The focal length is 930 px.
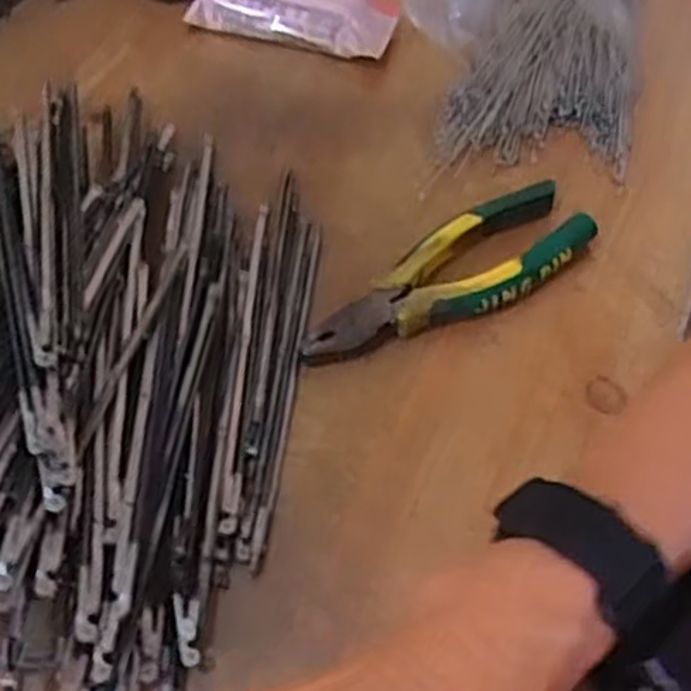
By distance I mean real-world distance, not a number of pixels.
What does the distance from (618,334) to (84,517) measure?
252 mm

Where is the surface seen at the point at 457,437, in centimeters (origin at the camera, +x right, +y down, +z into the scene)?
(4.9, 4.0, 40.7)

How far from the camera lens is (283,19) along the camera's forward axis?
1.880 ft

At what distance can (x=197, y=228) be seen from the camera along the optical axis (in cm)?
47.5

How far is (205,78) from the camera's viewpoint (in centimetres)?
57.6

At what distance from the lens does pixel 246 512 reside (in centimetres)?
38.9

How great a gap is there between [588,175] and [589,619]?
291mm

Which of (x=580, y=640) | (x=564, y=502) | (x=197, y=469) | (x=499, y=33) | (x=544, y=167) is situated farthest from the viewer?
(x=499, y=33)

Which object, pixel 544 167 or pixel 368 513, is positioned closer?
pixel 368 513

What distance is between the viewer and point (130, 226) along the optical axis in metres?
0.462

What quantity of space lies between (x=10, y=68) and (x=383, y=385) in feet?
1.136

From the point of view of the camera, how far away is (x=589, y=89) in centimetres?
53.2

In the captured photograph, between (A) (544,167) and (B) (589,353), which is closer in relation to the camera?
(B) (589,353)

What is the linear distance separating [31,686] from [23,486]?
7.3cm

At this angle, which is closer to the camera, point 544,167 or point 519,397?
point 519,397

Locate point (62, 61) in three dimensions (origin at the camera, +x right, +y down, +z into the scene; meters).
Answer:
(-0.185, -0.187, 0.618)

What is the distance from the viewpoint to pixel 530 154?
0.511 meters

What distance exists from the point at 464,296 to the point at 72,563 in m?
0.204

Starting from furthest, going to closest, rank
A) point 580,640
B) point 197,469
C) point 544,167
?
point 544,167, point 197,469, point 580,640

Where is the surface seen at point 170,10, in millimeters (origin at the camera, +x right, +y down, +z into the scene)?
(-116, -222, 616)

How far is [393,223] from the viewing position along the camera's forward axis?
0.486m

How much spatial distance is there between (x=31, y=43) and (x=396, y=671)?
50.4 cm

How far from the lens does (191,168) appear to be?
1.662ft
